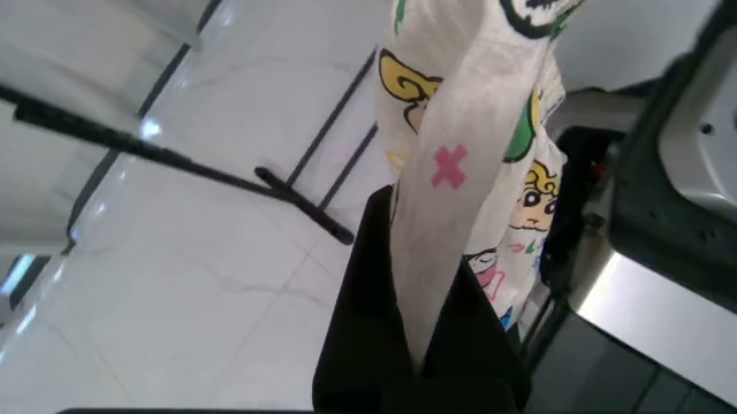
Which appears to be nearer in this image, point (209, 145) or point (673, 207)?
point (673, 207)

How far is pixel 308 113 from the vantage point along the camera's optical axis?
1.211 metres

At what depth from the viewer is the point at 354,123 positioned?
1.151 m

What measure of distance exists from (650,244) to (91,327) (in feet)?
5.484

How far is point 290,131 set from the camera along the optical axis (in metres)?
1.220

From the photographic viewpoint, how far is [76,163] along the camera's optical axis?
1365 mm

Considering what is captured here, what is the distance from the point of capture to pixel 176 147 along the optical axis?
1363 millimetres

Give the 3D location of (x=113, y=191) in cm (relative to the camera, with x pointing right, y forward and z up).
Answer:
(-97.8, 142.9, 6.7)

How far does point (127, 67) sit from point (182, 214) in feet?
1.855

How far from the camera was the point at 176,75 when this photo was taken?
1.413 m

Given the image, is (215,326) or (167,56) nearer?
(215,326)

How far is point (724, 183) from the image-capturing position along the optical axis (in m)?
0.244

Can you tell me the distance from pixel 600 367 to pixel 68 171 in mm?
1699

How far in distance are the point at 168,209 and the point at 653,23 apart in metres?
1.569

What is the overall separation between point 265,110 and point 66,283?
103.5cm

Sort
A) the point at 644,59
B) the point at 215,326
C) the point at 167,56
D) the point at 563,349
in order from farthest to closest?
the point at 167,56, the point at 215,326, the point at 644,59, the point at 563,349

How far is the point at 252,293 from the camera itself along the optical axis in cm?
116.6

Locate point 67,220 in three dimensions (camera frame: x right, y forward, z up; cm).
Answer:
(-116.1, 143.0, -4.4)

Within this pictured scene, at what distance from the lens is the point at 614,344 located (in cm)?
24.1

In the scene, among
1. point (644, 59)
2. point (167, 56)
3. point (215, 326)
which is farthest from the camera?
point (167, 56)

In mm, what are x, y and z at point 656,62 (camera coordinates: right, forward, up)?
(729, 925, 368)

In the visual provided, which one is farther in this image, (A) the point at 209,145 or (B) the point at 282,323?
(A) the point at 209,145

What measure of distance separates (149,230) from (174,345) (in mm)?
421
